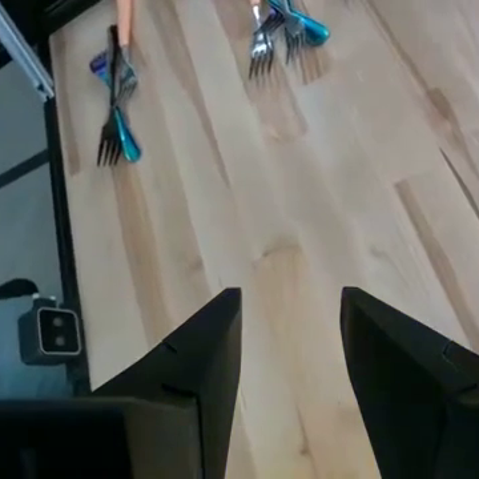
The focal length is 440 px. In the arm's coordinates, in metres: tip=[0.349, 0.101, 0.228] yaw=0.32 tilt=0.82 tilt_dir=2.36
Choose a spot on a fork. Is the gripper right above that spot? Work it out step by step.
Fork: at (260, 44)
Spot straight below the gripper: (417, 364)
Error right in the image ~ -0.112 m
Error up in the image ~ 0.313 m
Image right, in the arm's axes = (cos(yaw), sin(yaw)) = (cos(0.32), sin(0.32)) = (0.949, 0.315)
Image up, in the arm's axes = (-sin(yaw), cos(yaw)) = (-0.315, 0.949)
Move = error right * image right + error up * image up = -0.112 * (0.949, 0.315) + 0.313 * (-0.315, 0.949) = (-0.205, 0.262) m
New position = tip + move = (0.349, 0.101) + (-0.205, 0.262) = (0.144, 0.363) m
Distance to move = sqrt((-0.205)**2 + 0.262**2) = 0.333 m
Lined up (within 0.02 m)? 0.333 >= 0.02, so no
